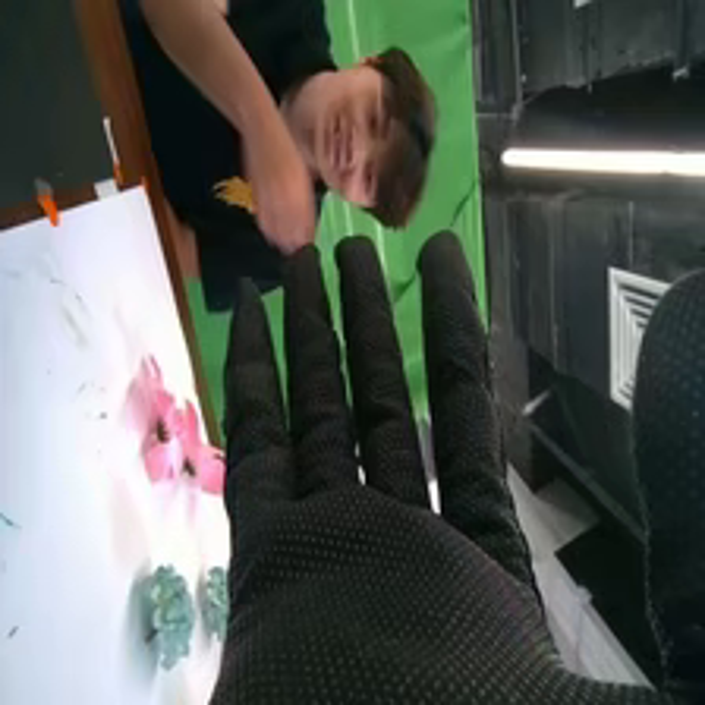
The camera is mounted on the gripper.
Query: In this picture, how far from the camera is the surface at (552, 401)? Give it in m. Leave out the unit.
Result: 2.931
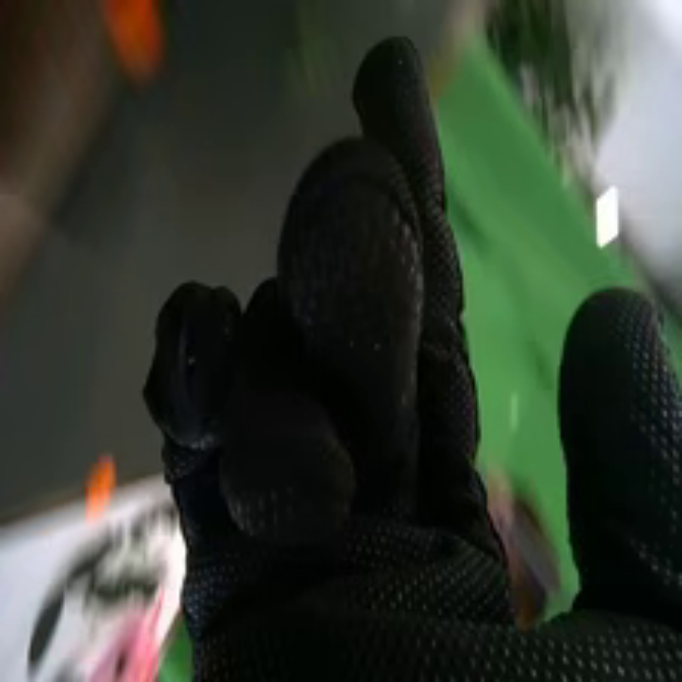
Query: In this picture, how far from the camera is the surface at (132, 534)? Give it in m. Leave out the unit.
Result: 0.243
